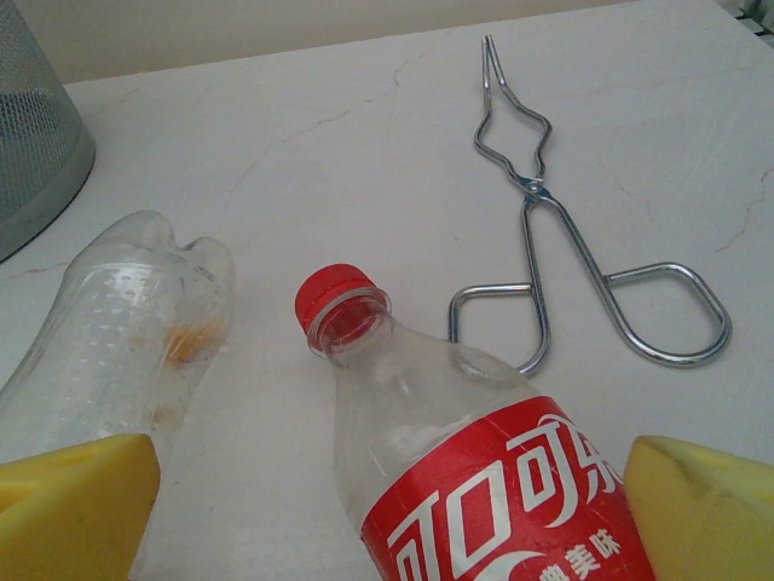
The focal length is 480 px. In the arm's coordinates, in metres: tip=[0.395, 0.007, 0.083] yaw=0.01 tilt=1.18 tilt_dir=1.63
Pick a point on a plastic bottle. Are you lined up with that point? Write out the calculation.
Plastic bottle: pixel (405, 401)
Spot straight below the gripper: (398, 484)
Error right in the image ≈ 0.002 m
Error up in the image ≈ 0.023 m
Image right, in the arm's axes = (cos(yaw), sin(yaw)) = (cos(0.01), sin(0.01)) = (1.000, 0.010)
Image up, in the arm's axes = (-sin(yaw), cos(yaw)) = (-0.010, 1.000)
Move = error right × image right + error up × image up = 0.002 × (1.000, 0.010) + 0.023 × (-0.010, 1.000) = (0.002, 0.023) m
Target = tip + move = (0.395, 0.007) + (0.002, 0.023) = (0.397, 0.030) m
Length of the move = √(0.002² + 0.023²) = 0.023 m
Lined up (within 0.02 m)? 0.023 ≥ 0.02, so no
